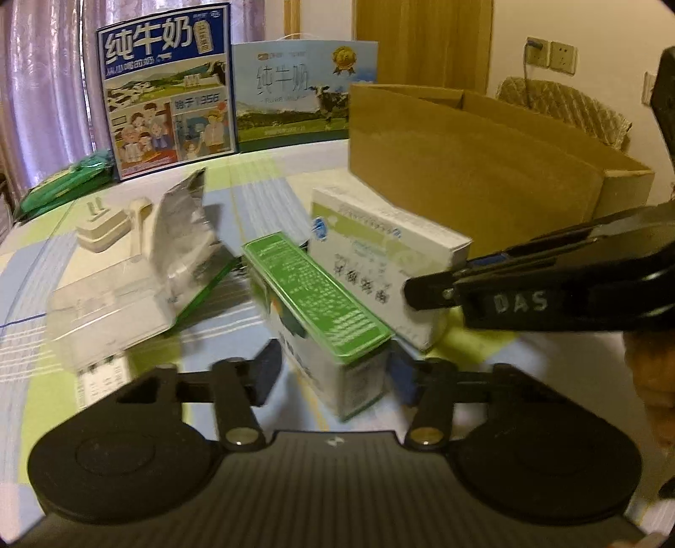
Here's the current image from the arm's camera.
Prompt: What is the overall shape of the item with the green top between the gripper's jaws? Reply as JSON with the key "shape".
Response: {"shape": "rectangular box"}

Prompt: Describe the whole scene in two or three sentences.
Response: A black gripper reaches over a table with a checked cloth, where several boxes and packets are laid out. Two printed cartons with Chinese writing stand at the back beside an open brown box. Behind the table are a pale purple curtain, a wooden panel and a wall with sockets.

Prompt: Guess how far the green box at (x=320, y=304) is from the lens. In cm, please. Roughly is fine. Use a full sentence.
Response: The range from the camera to the green box at (x=320, y=304) is 15 cm.

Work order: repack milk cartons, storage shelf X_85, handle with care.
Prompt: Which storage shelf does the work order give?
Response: The work order gives storage shelf X_85.

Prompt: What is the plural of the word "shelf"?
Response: Shelves

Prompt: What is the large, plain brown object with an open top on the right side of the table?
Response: It is an open cardboard box.

